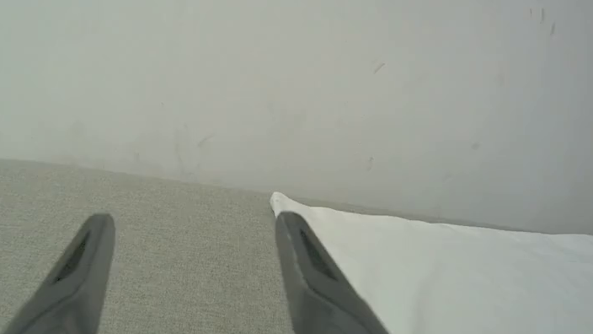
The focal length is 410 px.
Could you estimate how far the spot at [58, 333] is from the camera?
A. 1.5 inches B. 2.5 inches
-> B.
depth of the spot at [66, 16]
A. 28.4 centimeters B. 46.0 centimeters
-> B.
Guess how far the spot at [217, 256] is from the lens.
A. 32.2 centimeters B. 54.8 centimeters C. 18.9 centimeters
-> A.
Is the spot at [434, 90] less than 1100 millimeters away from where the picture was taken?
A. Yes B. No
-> A.
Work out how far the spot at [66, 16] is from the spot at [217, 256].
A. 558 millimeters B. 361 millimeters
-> B.
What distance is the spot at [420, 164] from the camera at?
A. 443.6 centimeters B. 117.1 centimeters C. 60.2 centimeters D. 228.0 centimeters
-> C.
